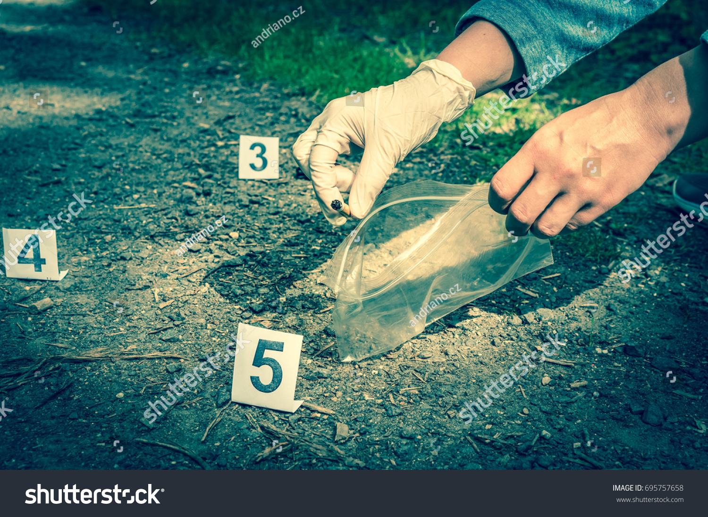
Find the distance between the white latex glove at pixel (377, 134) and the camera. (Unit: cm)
56.7 centimetres.
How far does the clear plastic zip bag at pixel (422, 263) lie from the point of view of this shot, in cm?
60.1 centimetres.
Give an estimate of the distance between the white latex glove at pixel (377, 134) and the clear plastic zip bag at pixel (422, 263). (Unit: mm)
129 millimetres.
